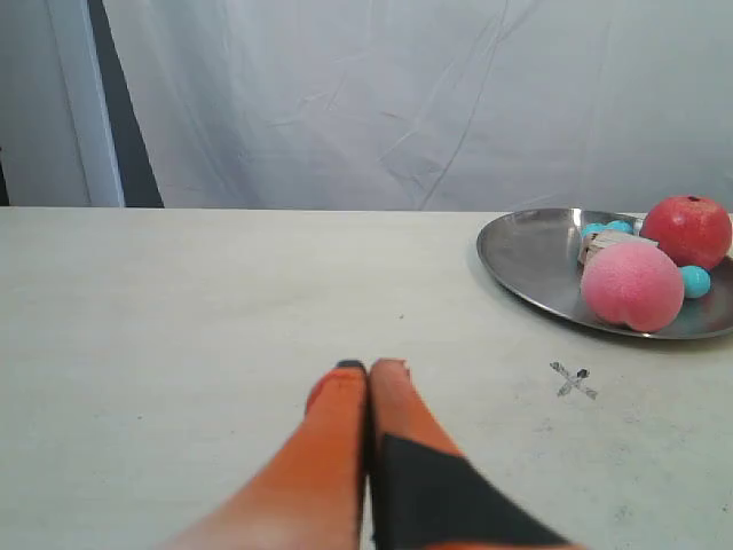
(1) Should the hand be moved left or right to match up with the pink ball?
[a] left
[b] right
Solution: [b]
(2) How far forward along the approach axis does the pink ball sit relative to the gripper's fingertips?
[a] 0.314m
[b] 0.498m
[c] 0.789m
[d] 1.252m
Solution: [a]
